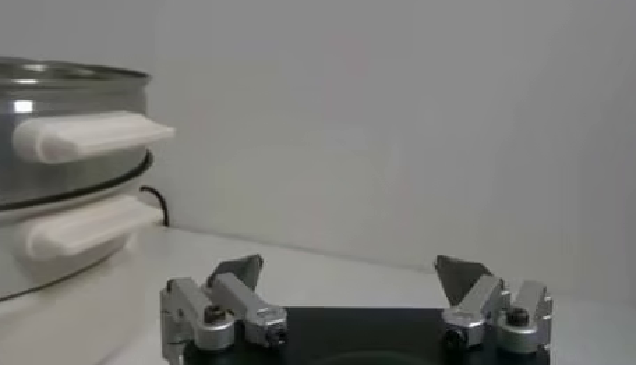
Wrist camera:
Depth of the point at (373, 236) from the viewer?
The point at (373, 236) sits about 0.565 m away.

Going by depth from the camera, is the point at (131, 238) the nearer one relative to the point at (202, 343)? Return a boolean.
False

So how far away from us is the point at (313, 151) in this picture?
0.564 m, roughly.

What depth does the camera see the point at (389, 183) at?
That's 0.545 m.

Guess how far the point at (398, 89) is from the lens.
About 0.518 m from the camera.

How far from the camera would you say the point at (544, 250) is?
Its depth is about 0.513 m.

